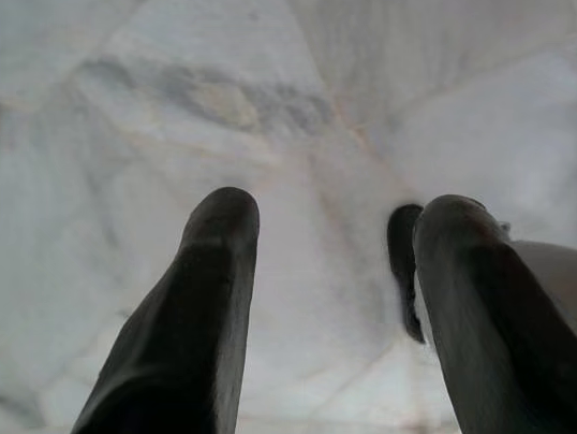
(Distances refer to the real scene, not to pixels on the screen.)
A straight line from the spot at pixel (x=75, y=265) to the spot at pixel (x=146, y=147) would be 21.8 centimetres long.
From the viewpoint of this photo, the spot at pixel (x=150, y=4) is 64.5 centimetres away.
The Euclidean distance from the spot at pixel (x=234, y=2) to the spot at pixel (x=552, y=182) measures 52.8 centimetres.
From where the picture was taken, the spot at pixel (x=75, y=265) is about 69.6 centimetres away.
The camera sees the spot at pixel (x=146, y=147) at a depth of 66.5 centimetres.
Looking through the camera, the spot at pixel (x=94, y=106) is about 66.9 centimetres away.
The estimated depth of the spot at pixel (x=234, y=2) from the camera is 62.9 centimetres.
